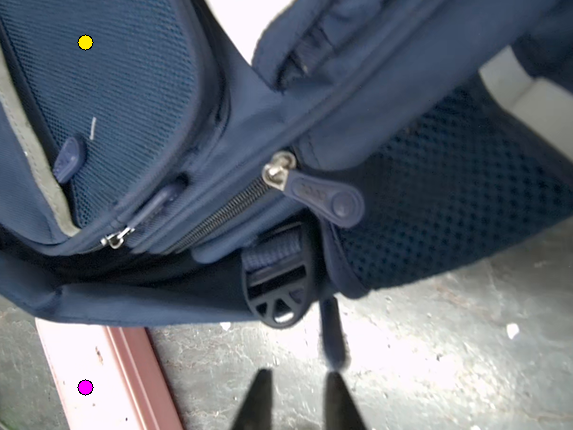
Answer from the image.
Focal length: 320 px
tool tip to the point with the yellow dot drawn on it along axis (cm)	8.7
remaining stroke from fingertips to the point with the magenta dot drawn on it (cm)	8.9
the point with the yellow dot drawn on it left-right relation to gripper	left
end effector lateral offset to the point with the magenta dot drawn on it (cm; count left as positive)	15.3
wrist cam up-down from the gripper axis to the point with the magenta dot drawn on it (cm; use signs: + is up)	-12.7
